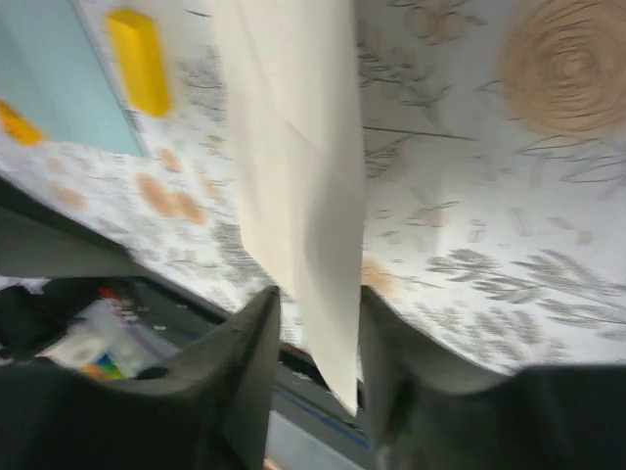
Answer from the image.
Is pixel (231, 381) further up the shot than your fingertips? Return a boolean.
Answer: false
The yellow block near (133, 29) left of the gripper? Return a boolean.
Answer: true
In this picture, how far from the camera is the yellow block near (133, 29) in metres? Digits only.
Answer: 0.202
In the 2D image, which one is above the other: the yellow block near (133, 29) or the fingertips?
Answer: the yellow block near (133, 29)
